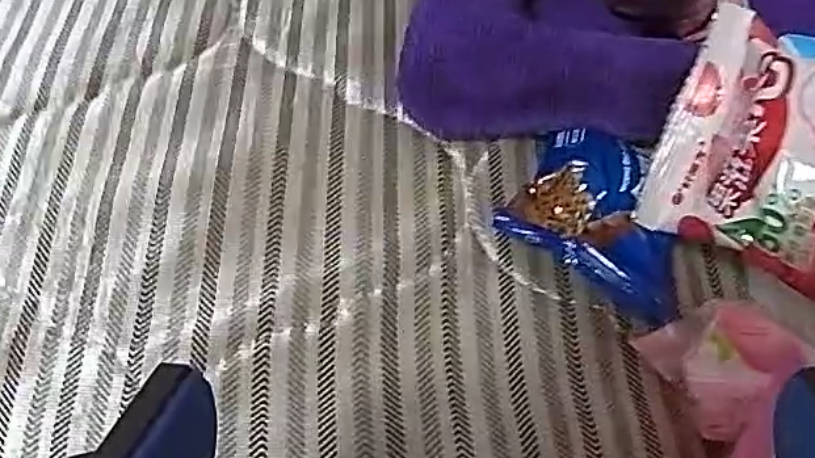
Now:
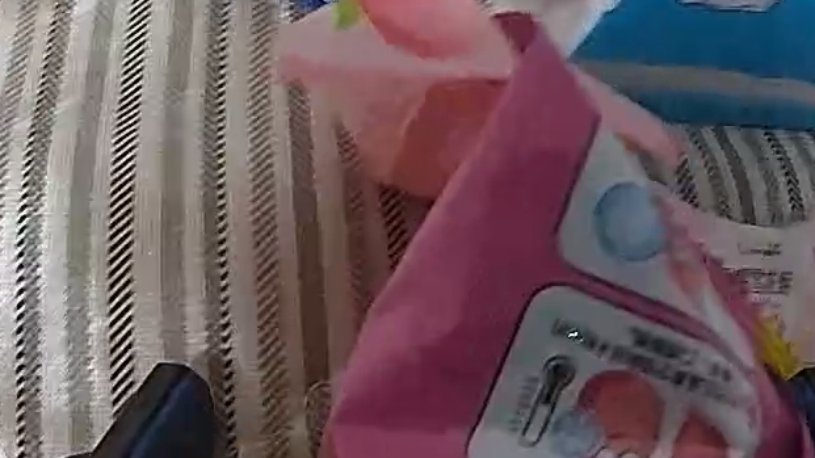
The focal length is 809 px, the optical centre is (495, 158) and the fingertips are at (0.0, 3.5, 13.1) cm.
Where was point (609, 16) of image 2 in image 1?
out of view
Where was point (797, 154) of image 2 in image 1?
out of view
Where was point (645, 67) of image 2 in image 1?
out of view
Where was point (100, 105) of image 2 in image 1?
[498, 400]
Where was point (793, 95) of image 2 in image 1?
out of view
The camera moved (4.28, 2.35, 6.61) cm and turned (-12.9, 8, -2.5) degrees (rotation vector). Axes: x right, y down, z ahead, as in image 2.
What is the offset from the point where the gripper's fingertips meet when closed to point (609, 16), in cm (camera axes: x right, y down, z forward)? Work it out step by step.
Match in image 1: out of view, so can't triangulate
Estimated depth ≈ 12.9 cm
Right of the camera = (x − centre x) × depth / focal length = (609 − 495) × 12.9 / 809 = 1.8 cm
Down from the camera = (y − centre y) × depth / focal length = (16 − 158) × 12.9 / 809 = -2.3 cm
From the fingertips = (right, down, depth) − fingertips = (1.8, -2.3, 12.9) − (0.0, 3.5, 13.1) = (1.8, -5.8, -0.2) cm
If I closed now, would that point be between the fingertips? no
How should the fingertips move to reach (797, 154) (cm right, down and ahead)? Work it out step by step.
Match in image 1: out of view, so can't triangulate
Estimated depth ≈ 18.6 cm
Right of the camera ≈ 7.3 cm
Down from the camera ≈ -0.1 cm
From the fingertips = (right, down, depth) − fingertips = (7.3, -0.1, 18.6) − (0.0, 3.5, 13.1) = (7.3, -3.6, 5.5) cm
If I closed now, would that point be between the fingertips? no
